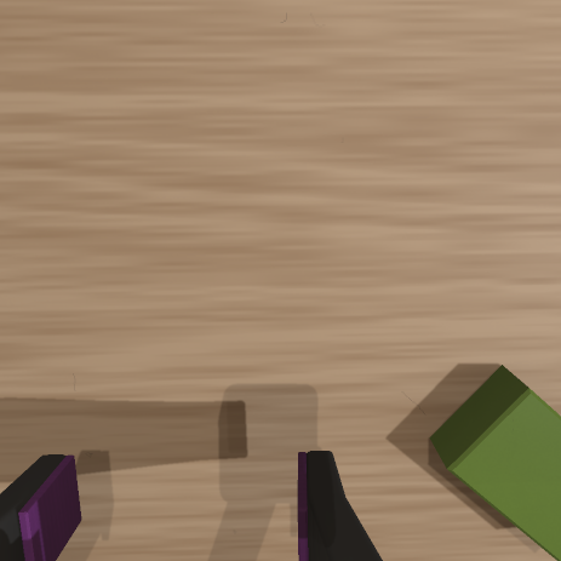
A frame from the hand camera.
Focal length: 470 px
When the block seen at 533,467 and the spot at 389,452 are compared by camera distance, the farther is the spot at 389,452.
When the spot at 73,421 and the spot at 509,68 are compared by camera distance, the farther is the spot at 73,421.
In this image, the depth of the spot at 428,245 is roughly 15.7 cm.
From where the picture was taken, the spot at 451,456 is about 15.4 cm away.
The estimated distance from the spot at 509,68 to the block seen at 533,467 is 12.8 cm.
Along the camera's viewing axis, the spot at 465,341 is 16.4 cm out.
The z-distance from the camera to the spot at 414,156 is 15.1 cm.
